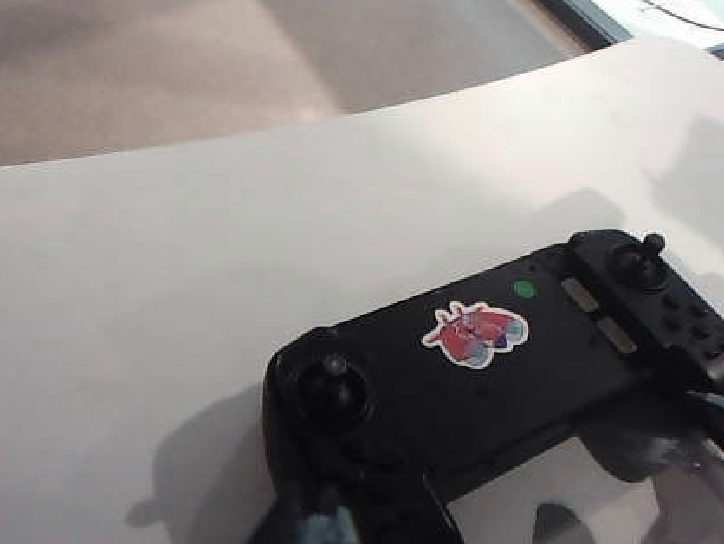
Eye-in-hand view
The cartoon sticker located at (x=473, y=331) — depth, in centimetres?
roughly 35.3 cm
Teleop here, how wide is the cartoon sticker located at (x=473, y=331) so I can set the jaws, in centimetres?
roughly 3.5 cm
